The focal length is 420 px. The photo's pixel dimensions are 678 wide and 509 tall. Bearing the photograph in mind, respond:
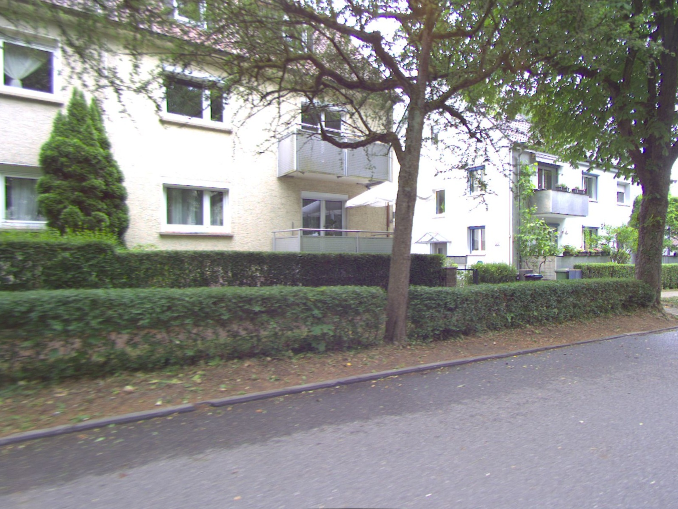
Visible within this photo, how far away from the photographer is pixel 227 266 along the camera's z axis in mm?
9121

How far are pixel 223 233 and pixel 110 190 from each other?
3.15m

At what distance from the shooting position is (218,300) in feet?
17.2

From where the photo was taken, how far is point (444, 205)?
73.6 feet

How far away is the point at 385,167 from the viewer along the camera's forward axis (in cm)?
1362

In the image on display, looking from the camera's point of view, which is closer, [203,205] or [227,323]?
[227,323]

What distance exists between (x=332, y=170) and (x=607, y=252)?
17.5 m

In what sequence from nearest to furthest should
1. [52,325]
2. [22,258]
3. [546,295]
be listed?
[52,325] → [22,258] → [546,295]

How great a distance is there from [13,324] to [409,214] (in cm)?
528

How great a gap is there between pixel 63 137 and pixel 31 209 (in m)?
2.16

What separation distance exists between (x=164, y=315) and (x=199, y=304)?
0.42 metres

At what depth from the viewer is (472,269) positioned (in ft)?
44.7

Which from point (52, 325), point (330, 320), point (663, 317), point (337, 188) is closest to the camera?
point (52, 325)

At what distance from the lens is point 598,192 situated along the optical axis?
77.3 ft

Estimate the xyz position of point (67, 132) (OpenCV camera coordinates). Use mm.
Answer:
(-5925, -2568, 9396)

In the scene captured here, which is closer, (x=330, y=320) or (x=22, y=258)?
(x=330, y=320)

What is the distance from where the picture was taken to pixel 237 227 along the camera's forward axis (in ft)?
40.7

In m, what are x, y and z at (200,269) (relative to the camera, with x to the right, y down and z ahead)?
(-2.88, 0.31, 8.85)

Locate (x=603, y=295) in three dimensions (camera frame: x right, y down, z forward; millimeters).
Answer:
(6916, 1028, 10614)

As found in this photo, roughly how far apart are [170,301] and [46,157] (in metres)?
6.44

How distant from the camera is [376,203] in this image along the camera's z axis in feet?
49.6

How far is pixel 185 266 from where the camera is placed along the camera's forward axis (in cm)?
868

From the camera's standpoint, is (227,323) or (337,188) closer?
(227,323)
